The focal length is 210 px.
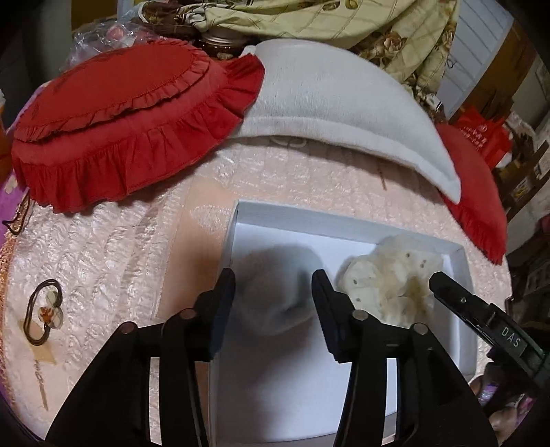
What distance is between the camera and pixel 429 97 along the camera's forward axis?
0.613 m

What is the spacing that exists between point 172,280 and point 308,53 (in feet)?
1.070

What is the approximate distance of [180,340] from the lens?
2.40 inches

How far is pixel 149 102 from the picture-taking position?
143mm

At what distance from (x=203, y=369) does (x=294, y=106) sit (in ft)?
0.864

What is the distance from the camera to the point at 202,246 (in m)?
0.168

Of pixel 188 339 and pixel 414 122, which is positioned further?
pixel 414 122

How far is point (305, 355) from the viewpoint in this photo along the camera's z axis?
0.492 ft

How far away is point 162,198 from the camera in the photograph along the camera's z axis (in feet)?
0.570

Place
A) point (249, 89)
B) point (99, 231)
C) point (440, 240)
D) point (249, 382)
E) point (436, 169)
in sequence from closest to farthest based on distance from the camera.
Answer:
1. point (249, 382)
2. point (99, 231)
3. point (249, 89)
4. point (440, 240)
5. point (436, 169)

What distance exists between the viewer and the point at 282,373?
13.9 centimetres

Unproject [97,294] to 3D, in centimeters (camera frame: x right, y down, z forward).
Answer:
(-15.0, 5.9, 12.8)

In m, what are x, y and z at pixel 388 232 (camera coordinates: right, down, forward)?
(0.123, 0.008, 0.201)

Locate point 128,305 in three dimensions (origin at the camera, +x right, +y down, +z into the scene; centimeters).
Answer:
(-11.5, 6.4, 13.3)

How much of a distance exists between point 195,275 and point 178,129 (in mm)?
126

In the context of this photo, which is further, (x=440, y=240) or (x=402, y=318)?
(x=440, y=240)

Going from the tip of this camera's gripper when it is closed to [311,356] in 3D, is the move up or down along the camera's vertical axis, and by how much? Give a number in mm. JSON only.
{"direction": "down", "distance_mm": 74}

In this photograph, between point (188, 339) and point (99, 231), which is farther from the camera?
point (99, 231)

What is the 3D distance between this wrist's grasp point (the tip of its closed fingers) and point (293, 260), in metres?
0.053

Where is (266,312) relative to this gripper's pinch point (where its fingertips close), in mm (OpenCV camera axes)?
(-4, 33, 25)

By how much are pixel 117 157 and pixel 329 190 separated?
0.223 meters

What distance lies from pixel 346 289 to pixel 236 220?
0.113 meters

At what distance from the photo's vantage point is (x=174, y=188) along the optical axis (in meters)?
0.178

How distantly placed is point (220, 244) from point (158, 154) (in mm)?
93

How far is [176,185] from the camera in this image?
179mm

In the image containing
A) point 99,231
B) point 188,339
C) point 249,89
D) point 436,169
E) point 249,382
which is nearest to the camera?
point 188,339

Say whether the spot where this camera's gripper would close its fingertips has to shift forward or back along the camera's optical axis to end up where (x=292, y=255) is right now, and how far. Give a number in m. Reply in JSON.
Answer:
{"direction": "forward", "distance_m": 0.054}
